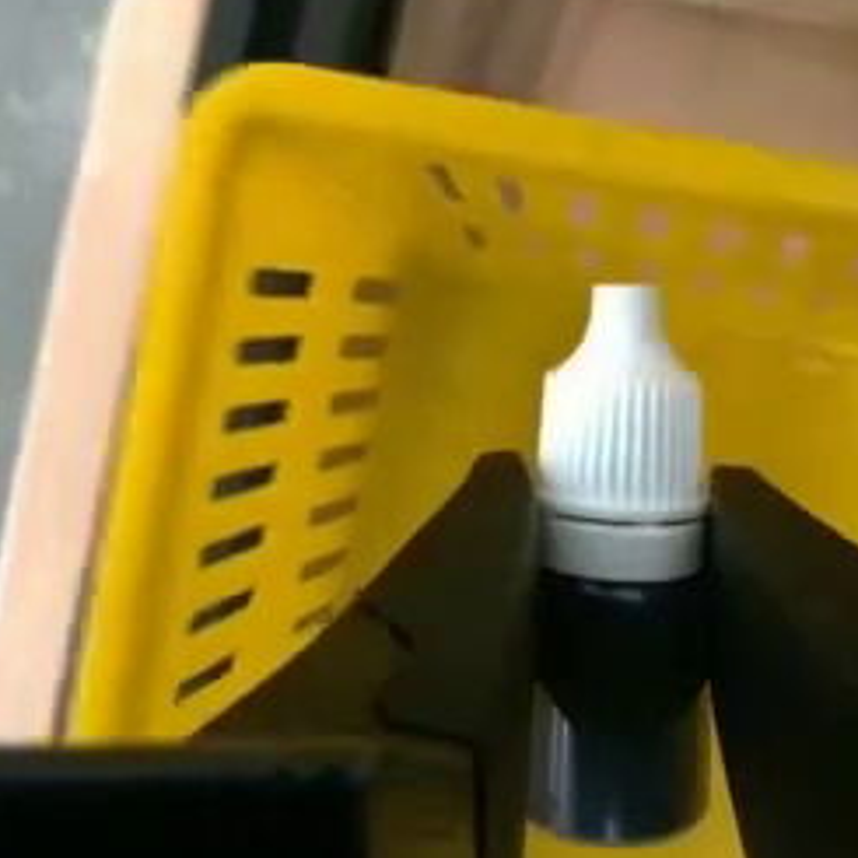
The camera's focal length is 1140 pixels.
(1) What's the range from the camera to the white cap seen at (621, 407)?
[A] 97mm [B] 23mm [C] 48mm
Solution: A
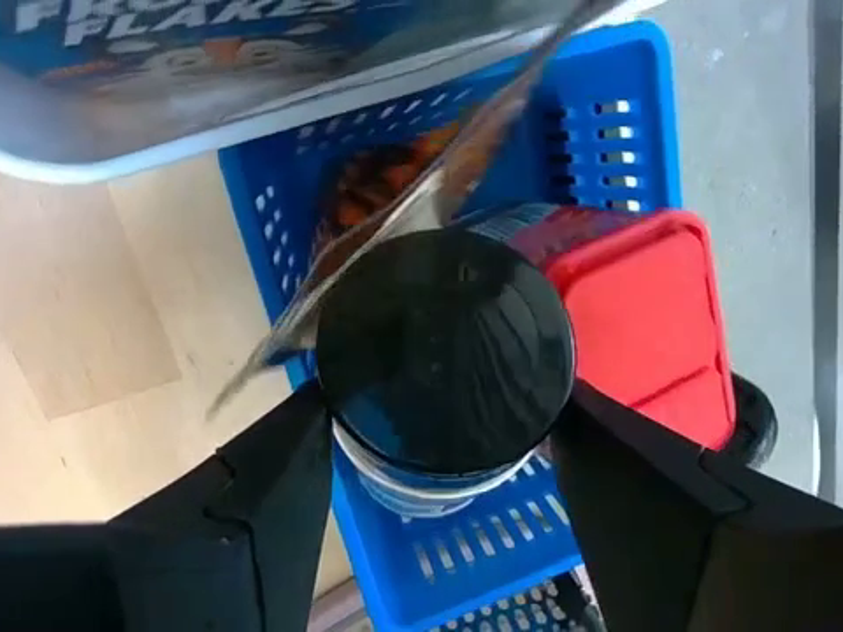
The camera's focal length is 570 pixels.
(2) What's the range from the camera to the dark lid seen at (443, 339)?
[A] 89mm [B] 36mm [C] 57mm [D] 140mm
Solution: A
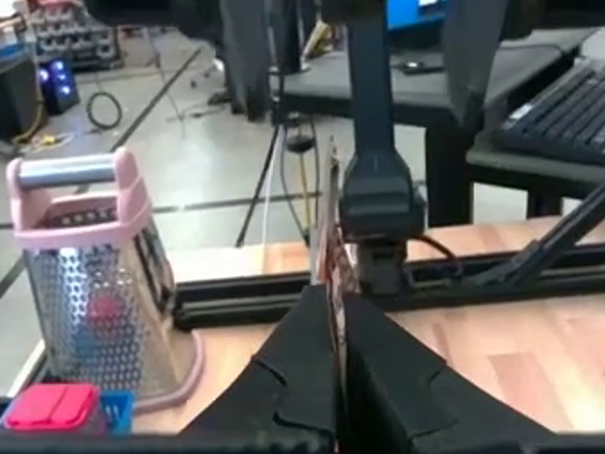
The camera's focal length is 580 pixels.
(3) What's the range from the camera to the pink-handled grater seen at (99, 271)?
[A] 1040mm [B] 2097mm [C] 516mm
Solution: C
